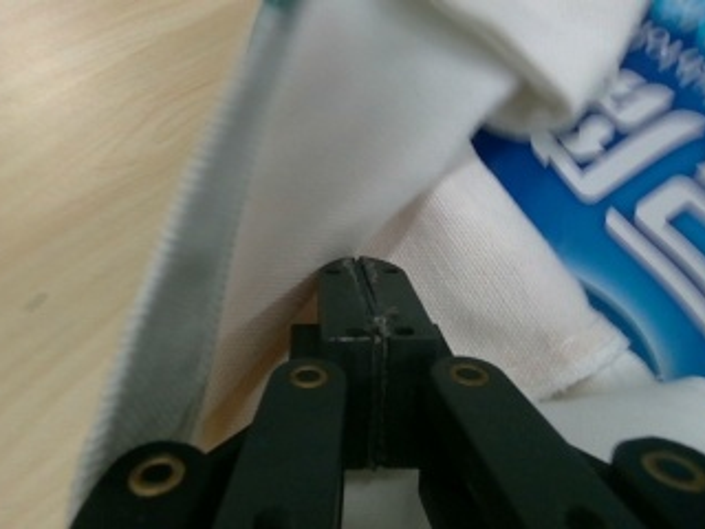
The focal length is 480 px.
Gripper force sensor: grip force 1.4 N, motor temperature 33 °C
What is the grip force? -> The grip force is 1.4 N.
Work out how far the surface at (595, 89) is from the camera's viewpoint. (Unit: inches) Roughly is fine. -> 5 inches.
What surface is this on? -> A light wood-grain surface
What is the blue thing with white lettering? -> Printed packaging
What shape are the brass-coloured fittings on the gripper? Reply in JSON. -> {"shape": "ring"}
Need the closer of the surface at (527, 375) and the surface at (686, 190) to the camera. -> The surface at (527, 375).
